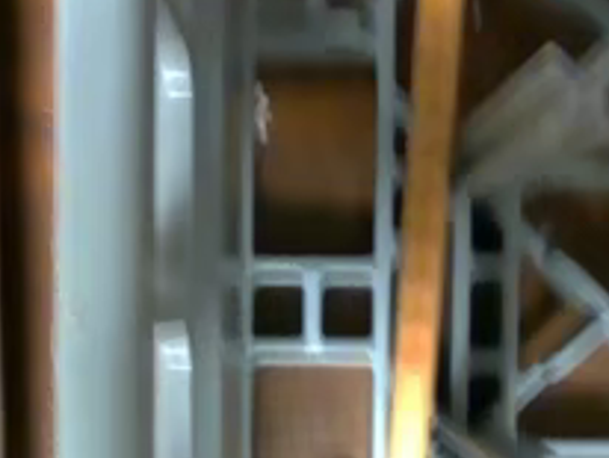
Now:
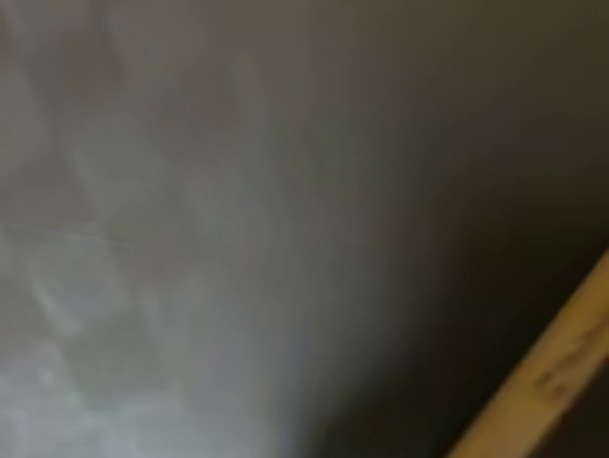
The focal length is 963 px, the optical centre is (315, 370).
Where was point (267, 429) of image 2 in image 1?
out of view
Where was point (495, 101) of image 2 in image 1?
out of view
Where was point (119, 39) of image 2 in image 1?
out of view
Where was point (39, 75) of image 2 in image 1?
out of view
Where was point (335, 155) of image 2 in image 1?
out of view
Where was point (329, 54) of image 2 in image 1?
out of view
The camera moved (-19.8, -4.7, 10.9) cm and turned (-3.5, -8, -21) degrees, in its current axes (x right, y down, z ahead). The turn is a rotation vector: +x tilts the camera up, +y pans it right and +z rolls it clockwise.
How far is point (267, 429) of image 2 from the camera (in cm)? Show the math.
Same point in image 1: out of view, so can't triangulate
Estimated depth ≈ 12.5 cm
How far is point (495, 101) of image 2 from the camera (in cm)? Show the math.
Same point in image 1: out of view, so can't triangulate
Estimated depth ≈ 11.7 cm
